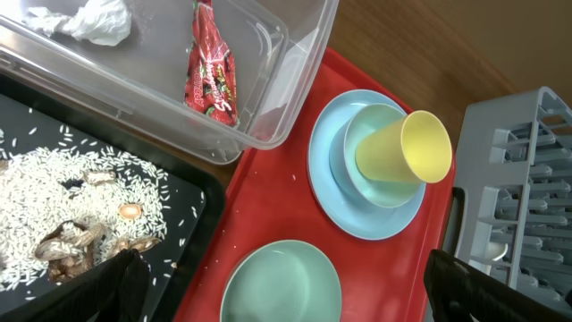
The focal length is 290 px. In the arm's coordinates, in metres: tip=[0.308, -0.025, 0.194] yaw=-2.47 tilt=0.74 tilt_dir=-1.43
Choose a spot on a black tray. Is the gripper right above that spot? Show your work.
Black tray: at (191, 182)
Spot straight below the gripper: (195, 228)
Gap right in the image ≈ -0.006 m
Gap up in the image ≈ 0.044 m
Image right, in the arm's axes = (cos(yaw), sin(yaw)) = (cos(-2.47), sin(-2.47)) = (-0.783, -0.622)
Image up, in the arm's axes = (-sin(yaw), cos(yaw)) = (0.622, -0.783)
Move = gap right * image right + gap up * image up = -0.006 * (-0.783, -0.622) + 0.044 * (0.622, -0.783) = (0.032, -0.031) m
Target = tip + move = (0.308, -0.025) + (0.032, -0.031) = (0.340, -0.056) m
Length of the move = sqrt(0.032^2 + (-0.031)^2) = 0.045 m
Lined up (within 0.02 m)? 0.045 >= 0.02, so no
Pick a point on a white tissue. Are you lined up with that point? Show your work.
White tissue: at (100, 23)
Spot straight below the gripper: (195, 228)
Gap right in the image ≈ -0.091 m
Gap up in the image ≈ 0.170 m
Image right, in the arm's axes = (cos(yaw), sin(yaw)) = (cos(-2.47), sin(-2.47)) = (-0.783, -0.622)
Image up, in the arm's axes = (-sin(yaw), cos(yaw)) = (0.622, -0.783)
Move = gap right * image right + gap up * image up = -0.091 * (-0.783, -0.622) + 0.170 * (0.622, -0.783) = (0.177, -0.077) m
Target = tip + move = (0.308, -0.025) + (0.177, -0.077) = (0.485, -0.102) m
Length of the move = sqrt(0.177^2 + (-0.077)^2) = 0.193 m
Lined up (within 0.02 m)? 0.193 >= 0.02, so no
